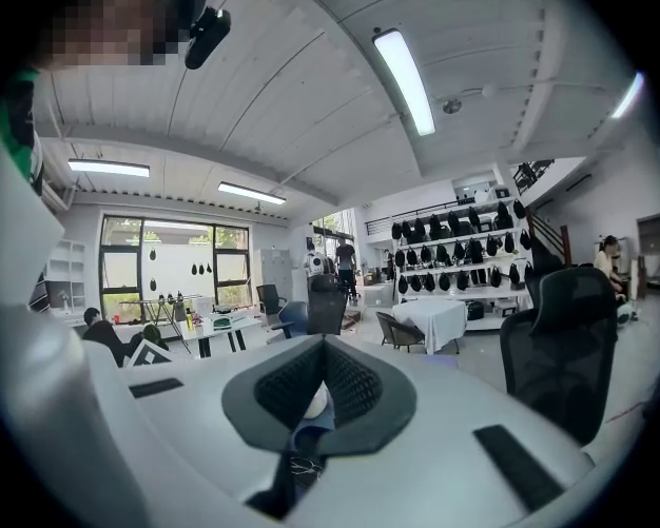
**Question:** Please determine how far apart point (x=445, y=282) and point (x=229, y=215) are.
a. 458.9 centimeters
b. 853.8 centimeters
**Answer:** a.

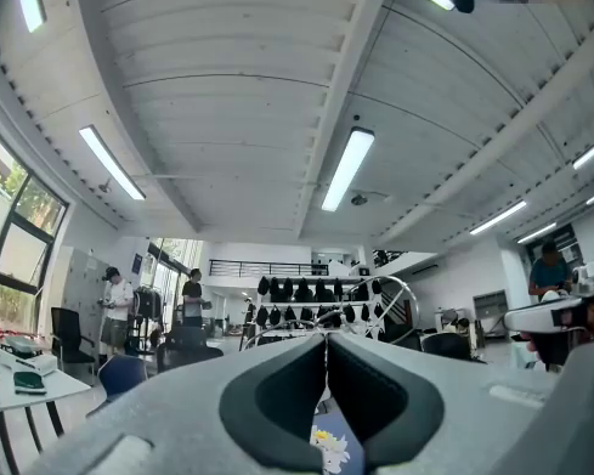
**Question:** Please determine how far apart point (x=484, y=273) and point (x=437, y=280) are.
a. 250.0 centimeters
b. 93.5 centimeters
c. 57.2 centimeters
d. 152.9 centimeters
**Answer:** d.

